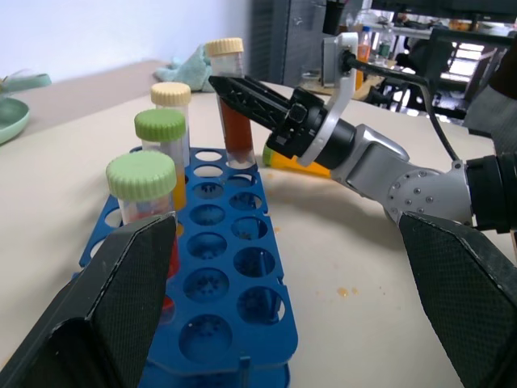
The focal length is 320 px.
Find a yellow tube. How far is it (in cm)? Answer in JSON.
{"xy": [275, 161], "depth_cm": 40.0}
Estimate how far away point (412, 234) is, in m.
0.093
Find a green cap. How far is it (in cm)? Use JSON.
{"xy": [142, 175], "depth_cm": 15.8}
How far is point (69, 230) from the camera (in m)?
0.285
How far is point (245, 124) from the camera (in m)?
0.295
